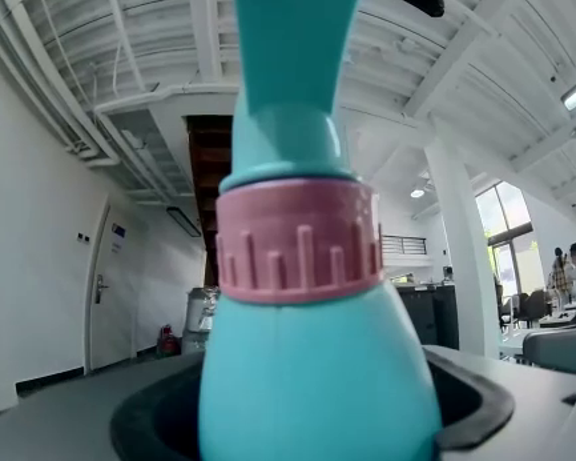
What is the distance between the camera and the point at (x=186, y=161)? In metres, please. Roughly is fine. About 2.09 metres.
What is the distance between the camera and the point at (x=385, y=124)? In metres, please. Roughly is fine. About 1.50 metres.
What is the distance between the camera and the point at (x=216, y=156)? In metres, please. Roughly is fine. About 1.92 metres.
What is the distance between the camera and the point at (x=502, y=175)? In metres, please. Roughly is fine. About 1.73 metres.
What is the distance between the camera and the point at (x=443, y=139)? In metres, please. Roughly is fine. About 1.43 metres.
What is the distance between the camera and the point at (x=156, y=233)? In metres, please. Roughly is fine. About 3.31 metres.
